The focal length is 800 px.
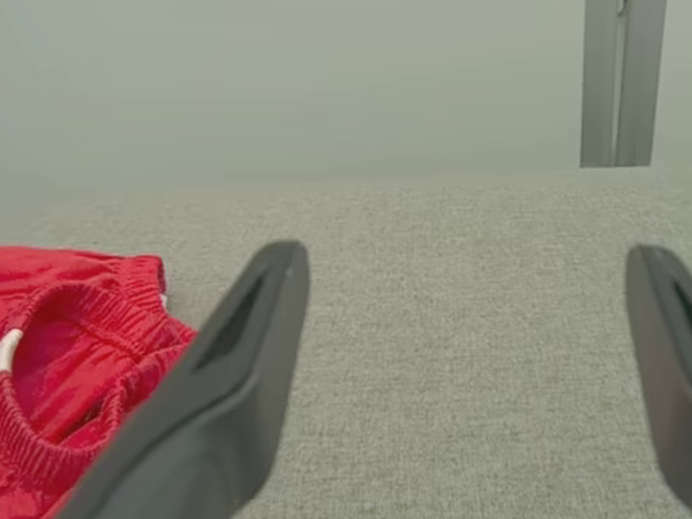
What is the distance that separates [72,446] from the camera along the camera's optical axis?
0.30 m

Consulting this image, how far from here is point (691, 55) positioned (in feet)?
2.52

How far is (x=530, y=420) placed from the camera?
304 mm

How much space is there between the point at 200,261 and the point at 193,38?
1.433 ft

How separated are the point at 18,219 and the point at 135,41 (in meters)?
0.33

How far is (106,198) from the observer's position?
0.56 m

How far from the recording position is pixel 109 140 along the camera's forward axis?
0.88 meters

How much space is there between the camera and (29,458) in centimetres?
27.9

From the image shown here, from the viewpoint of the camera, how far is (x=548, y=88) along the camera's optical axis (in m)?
0.80

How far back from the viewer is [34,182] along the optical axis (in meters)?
0.92

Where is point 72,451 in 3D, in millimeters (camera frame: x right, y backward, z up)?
(-91, -277, -64)

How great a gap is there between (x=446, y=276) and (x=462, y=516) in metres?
0.15

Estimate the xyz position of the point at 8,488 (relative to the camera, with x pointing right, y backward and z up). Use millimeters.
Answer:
(-115, -286, -78)

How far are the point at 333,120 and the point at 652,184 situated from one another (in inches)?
17.02

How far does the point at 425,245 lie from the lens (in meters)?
0.43

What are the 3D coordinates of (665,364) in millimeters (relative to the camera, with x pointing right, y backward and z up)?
(38, -91, -12)
